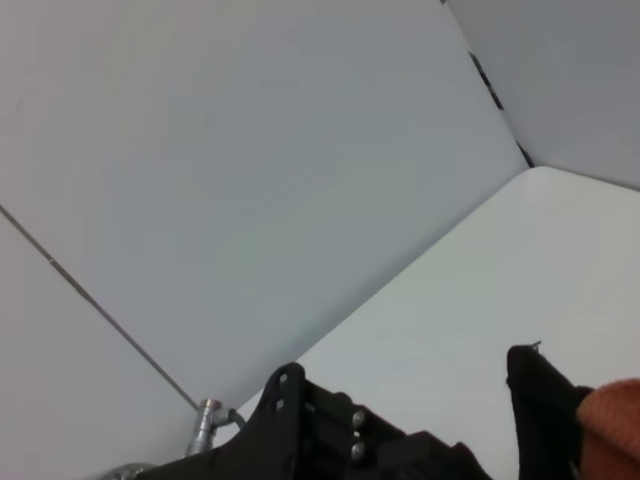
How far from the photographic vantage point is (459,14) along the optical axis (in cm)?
66.7

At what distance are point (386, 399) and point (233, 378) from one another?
0.607 feet

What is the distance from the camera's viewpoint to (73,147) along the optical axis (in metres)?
0.608

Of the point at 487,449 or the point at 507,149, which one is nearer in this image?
the point at 487,449

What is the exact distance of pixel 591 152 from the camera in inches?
24.63

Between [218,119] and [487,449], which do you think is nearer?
[487,449]

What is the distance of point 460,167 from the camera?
0.734 meters

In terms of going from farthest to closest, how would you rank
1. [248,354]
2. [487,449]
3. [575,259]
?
[248,354], [575,259], [487,449]

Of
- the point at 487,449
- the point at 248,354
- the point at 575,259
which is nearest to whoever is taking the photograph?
the point at 487,449

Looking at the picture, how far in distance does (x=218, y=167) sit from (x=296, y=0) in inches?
6.17

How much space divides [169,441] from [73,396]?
9.9 cm

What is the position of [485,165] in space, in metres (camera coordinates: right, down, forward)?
(0.166, -0.074, 0.743)

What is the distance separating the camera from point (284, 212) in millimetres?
682

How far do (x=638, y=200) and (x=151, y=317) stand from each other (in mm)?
422

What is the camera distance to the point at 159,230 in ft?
2.125

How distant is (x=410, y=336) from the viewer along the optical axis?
624 mm

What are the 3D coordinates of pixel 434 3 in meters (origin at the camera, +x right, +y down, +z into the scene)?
(0.105, -0.217, 0.681)

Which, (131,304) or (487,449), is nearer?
(487,449)

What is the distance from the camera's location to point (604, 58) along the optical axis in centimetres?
52.4

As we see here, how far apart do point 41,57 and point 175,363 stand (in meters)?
0.283

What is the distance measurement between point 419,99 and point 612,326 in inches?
11.54

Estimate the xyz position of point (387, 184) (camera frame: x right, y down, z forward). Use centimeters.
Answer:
(6.5, -5.3, 71.2)

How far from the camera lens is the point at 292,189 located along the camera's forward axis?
679 mm
